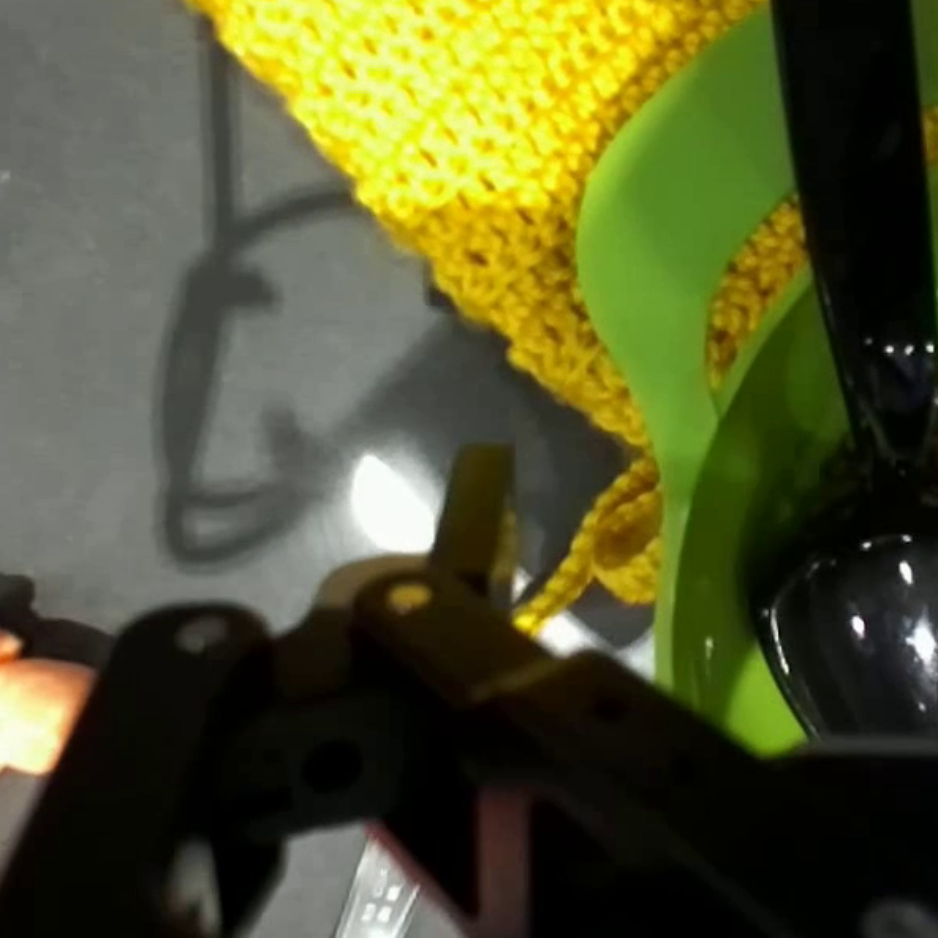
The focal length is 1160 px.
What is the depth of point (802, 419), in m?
0.226
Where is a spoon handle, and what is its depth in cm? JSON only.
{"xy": [894, 326], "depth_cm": 19.4}
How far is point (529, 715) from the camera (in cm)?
9.0
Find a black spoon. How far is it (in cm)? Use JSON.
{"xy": [888, 595], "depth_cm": 23.2}
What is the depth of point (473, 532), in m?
0.130
